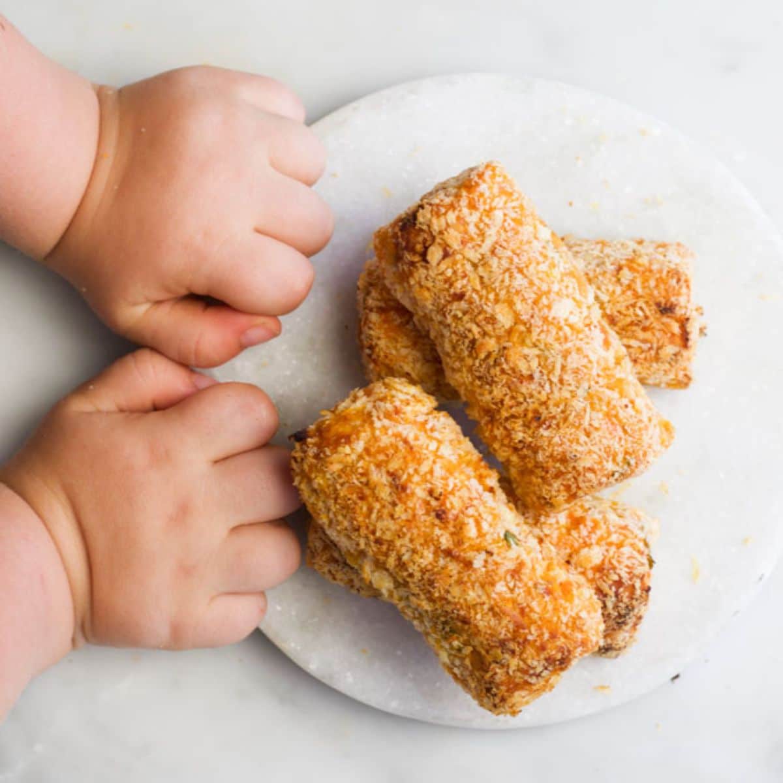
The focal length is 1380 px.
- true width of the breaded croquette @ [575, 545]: 0.029 metres
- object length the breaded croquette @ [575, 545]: 0.069 metres
